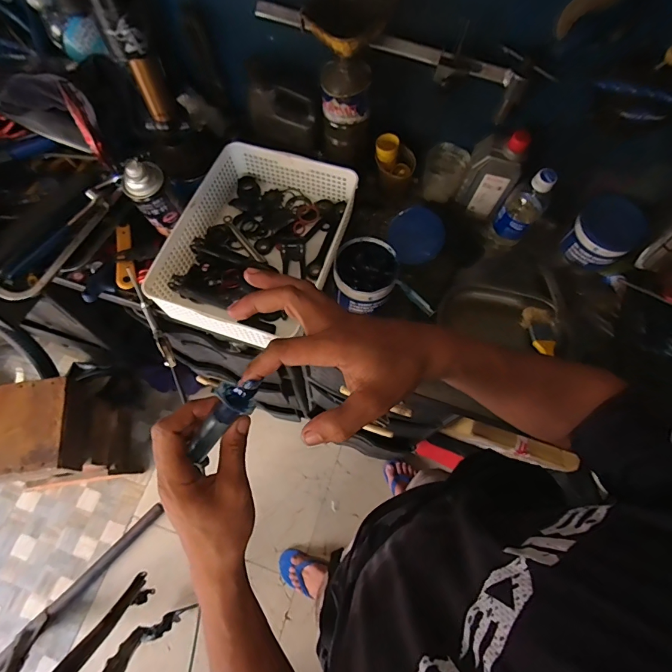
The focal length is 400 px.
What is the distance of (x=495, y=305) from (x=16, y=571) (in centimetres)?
168.4

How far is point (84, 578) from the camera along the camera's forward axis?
4.247ft

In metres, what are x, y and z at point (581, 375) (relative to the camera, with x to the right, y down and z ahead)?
(0.224, 0.036, 0.367)

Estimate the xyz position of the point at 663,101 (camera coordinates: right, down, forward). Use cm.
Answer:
(40.1, -28.7, 49.9)

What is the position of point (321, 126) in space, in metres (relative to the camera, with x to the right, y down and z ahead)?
(-0.025, -0.339, 0.651)

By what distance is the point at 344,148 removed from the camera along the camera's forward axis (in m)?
0.67

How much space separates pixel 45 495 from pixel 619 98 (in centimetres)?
184.9

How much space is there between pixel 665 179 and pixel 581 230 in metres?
0.12

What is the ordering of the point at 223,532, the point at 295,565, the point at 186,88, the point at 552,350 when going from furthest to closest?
the point at 295,565 > the point at 186,88 > the point at 552,350 > the point at 223,532

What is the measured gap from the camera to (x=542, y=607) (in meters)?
0.22

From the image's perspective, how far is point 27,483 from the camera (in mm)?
1277

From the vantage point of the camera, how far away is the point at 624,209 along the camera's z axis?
67.5 cm

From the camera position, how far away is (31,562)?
1286mm

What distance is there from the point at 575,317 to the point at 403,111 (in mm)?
446

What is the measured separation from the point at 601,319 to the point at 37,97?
3.275ft

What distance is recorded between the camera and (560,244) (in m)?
0.74

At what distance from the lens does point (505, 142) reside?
2.011 feet

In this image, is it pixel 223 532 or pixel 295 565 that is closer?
pixel 223 532

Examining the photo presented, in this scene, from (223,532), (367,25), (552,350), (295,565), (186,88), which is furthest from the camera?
(295,565)

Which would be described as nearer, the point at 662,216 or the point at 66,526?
the point at 662,216

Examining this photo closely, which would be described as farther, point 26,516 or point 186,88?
point 26,516

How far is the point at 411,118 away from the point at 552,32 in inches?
8.53

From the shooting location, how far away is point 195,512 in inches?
12.05
